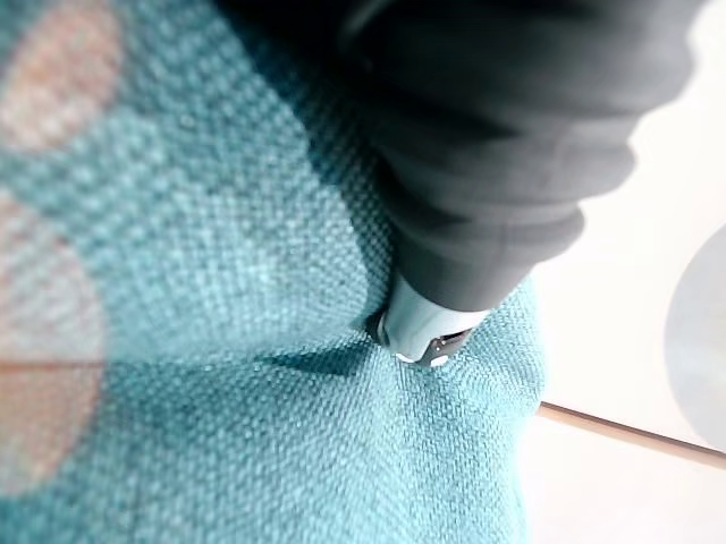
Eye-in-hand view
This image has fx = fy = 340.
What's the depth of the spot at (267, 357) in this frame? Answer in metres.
0.09 m.
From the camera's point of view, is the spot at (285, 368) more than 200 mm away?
No.
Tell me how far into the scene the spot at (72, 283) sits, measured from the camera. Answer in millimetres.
64 mm.
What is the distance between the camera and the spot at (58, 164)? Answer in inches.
2 in.
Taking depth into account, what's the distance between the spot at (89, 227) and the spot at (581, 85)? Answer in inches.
3 in.
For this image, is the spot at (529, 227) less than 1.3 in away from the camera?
No.
